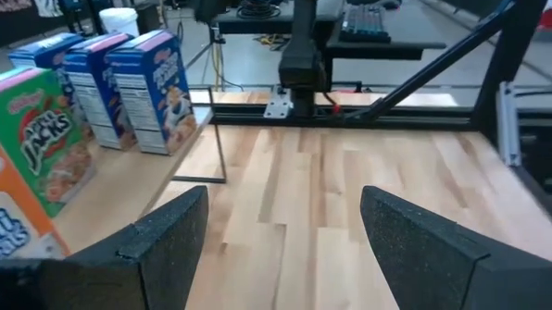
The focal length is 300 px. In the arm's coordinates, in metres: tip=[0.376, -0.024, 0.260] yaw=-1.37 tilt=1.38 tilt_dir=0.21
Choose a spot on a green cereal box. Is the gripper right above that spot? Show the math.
Green cereal box: at (13, 105)
Going straight down, the gripper lands: below the image
Gap right in the image: about -0.208 m
Gap up in the image: about 0.135 m
Image right, in the arm's axes = (cos(yaw), sin(yaw)) = (cos(-1.37), sin(-1.37)) = (0.199, -0.980)
Image up, in the arm's axes = (-sin(yaw), cos(yaw)) = (0.980, 0.199)
Move = gap right * image right + gap up * image up = -0.208 * (0.199, -0.980) + 0.135 * (0.980, 0.199) = (0.091, 0.231) m
Goal = tip + move = (0.376, -0.024) + (0.091, 0.231) = (0.467, 0.207) m
Length of the move = sqrt(0.091^2 + 0.231^2) = 0.248 m
Lined up (within 0.02 m)? 0.248 >= 0.02, so no
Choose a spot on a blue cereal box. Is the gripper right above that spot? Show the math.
Blue cereal box: at (147, 64)
Going straight down, the gripper lands: below the image
Gap right in the image: about -0.121 m
Gap up in the image: about 0.209 m
Image right, in the arm's axes = (cos(yaw), sin(yaw)) = (cos(-1.37), sin(-1.37)) = (0.199, -0.980)
Image up, in the arm's axes = (-sin(yaw), cos(yaw)) = (0.980, 0.199)
Move = gap right * image right + gap up * image up = -0.121 * (0.199, -0.980) + 0.209 * (0.980, 0.199) = (0.181, 0.160) m
Goal = tip + move = (0.376, -0.024) + (0.181, 0.160) = (0.557, 0.136) m
Length of the move = sqrt(0.181^2 + 0.160^2) = 0.242 m
Lined up (within 0.02 m)? 0.242 >= 0.02, so no
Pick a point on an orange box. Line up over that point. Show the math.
Orange box: at (7, 230)
Going straight down, the gripper lands: below the image
Gap right in the image: about -0.153 m
Gap up in the image: about 0.032 m
Image right, in the arm's axes = (cos(yaw), sin(yaw)) = (cos(-1.37), sin(-1.37)) = (0.199, -0.980)
Image up, in the arm's axes = (-sin(yaw), cos(yaw)) = (0.980, 0.199)
Move = gap right * image right + gap up * image up = -0.153 * (0.199, -0.980) + 0.032 * (0.980, 0.199) = (0.001, 0.156) m
Goal = tip + move = (0.376, -0.024) + (0.001, 0.156) = (0.377, 0.132) m
Length of the move = sqrt(0.001^2 + 0.156^2) = 0.156 m
Lined up before the move (within 0.02 m)? 0.156 >= 0.02, so no
